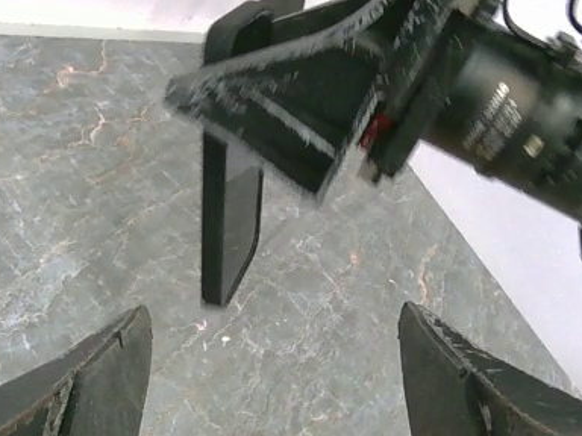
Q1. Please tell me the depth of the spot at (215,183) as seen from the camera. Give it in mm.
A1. 270

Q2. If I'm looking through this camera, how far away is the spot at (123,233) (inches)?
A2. 19.8

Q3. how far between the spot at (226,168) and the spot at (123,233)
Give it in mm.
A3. 265

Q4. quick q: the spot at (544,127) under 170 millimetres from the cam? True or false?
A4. False.

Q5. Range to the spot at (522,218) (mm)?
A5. 864

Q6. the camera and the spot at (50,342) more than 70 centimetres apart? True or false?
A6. False.

